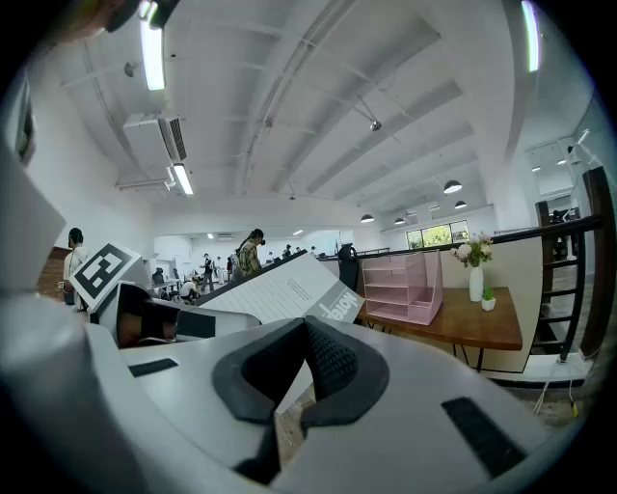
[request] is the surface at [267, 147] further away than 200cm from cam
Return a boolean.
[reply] true
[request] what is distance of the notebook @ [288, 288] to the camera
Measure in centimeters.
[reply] Depth: 18.8cm.
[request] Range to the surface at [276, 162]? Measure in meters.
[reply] 3.512m or so.
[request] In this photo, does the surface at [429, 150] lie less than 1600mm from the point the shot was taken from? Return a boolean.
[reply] false
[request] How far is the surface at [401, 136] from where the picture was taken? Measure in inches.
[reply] Around 106.1in.
